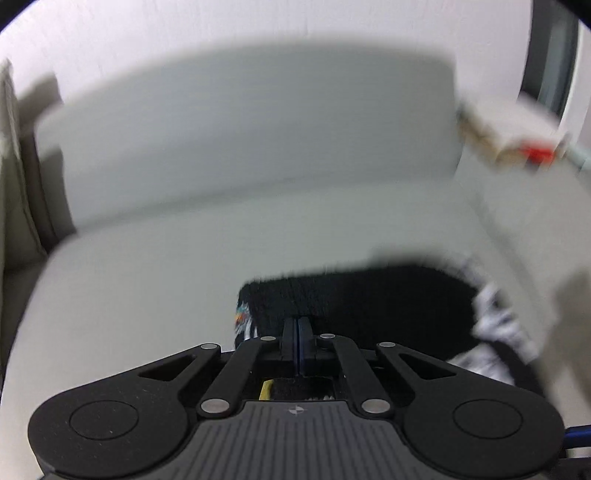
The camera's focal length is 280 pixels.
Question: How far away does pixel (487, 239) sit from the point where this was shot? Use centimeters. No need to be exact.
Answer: 39 cm

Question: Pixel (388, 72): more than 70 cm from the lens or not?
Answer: No

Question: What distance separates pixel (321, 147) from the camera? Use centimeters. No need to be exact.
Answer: 46 cm

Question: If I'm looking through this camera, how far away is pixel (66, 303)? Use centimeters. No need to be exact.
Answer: 33 cm

